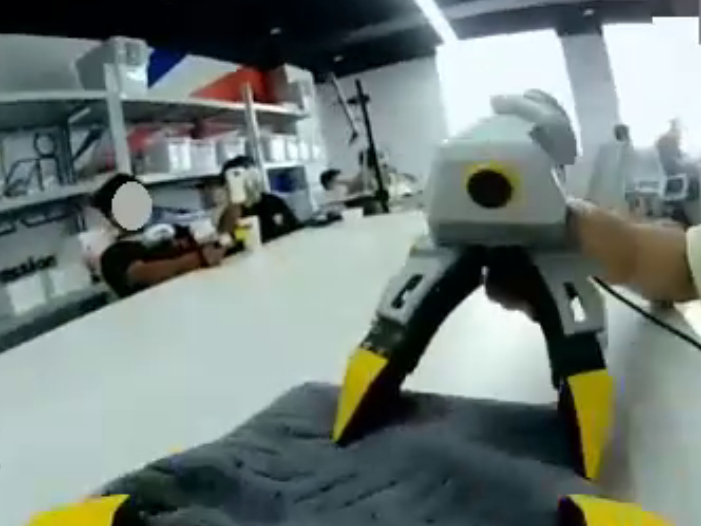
**Question:** is the surface at 355,66 closer than 300 centimeters to the camera
Return a boolean.
**Answer:** false

**Question:** Give me the depth of the surface at 360,446. Answer in cm. A rough figure will do.
**Answer:** 19 centimeters

**Question:** What depth does the camera see the surface at 108,83 at, in cm? A rough figure will do.
**Answer:** 226 centimeters

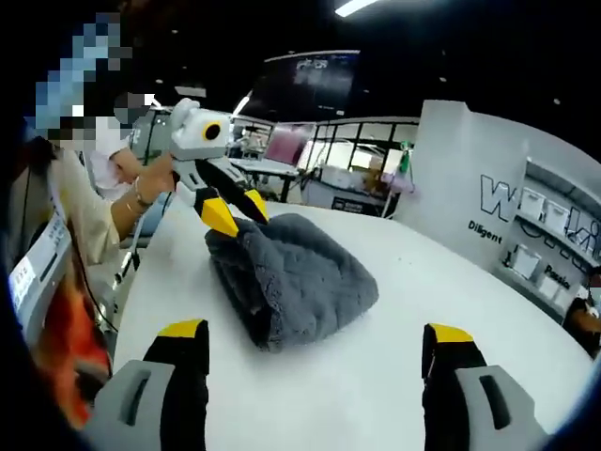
**Question:** is the surface at 447,218 closer than 400 centimeters to the camera
Return a boolean.
**Answer:** true

**Question:** Give me the depth of the surface at 224,333. Answer in cm. A rough figure will do.
**Answer:** 17 centimeters

**Question:** What depth does the camera see the surface at 377,218 at, in cm? A rough figure will do.
**Answer:** 110 centimeters

